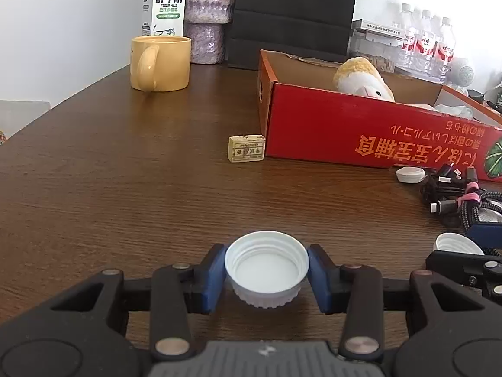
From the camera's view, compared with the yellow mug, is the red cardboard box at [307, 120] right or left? right
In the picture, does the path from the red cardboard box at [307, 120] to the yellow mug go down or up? up
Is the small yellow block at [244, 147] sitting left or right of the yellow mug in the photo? right
